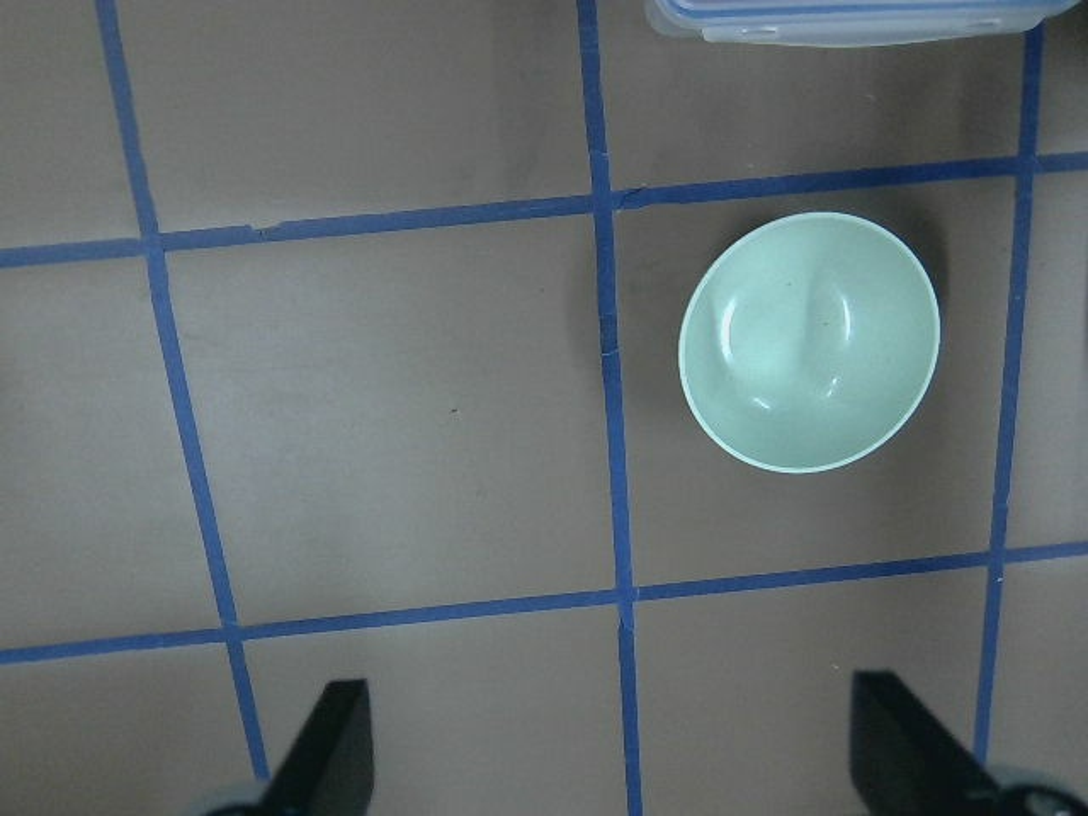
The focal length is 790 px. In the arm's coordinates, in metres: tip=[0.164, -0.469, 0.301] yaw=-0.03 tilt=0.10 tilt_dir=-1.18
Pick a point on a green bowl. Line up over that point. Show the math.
Green bowl: at (810, 332)
Going straight down, the gripper lands at: (547, 402)
Error right in the picture ≈ 0.150 m
Error up in the picture ≈ 0.039 m
Picture right, in the arm's axes = (cos(yaw), sin(yaw)) = (cos(-0.03), sin(-0.03)) = (1.000, -0.030)
Picture up, in the arm's axes = (-sin(yaw), cos(yaw)) = (0.030, 1.000)
Move = error right × picture right + error up × picture up = 0.150 × (1.000, -0.030) + 0.039 × (0.030, 1.000) = (0.151, 0.035) m
New position = tip + move = (0.164, -0.469) + (0.151, 0.035) = (0.315, -0.434) m
Length of the move = √(0.151² + 0.035²) = 0.155 m
Already lined up (within 0.02 m)? 0.155 ≥ 0.02, so no
